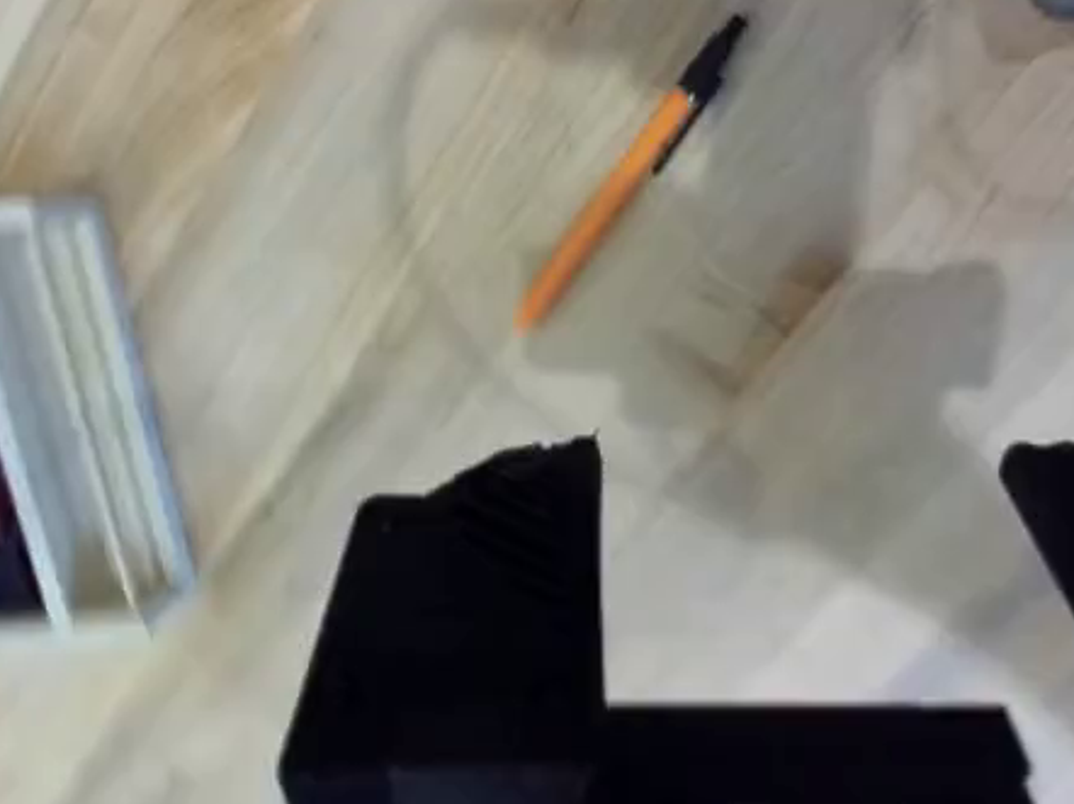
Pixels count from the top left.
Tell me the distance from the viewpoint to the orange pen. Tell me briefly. 33.6 centimeters or so.
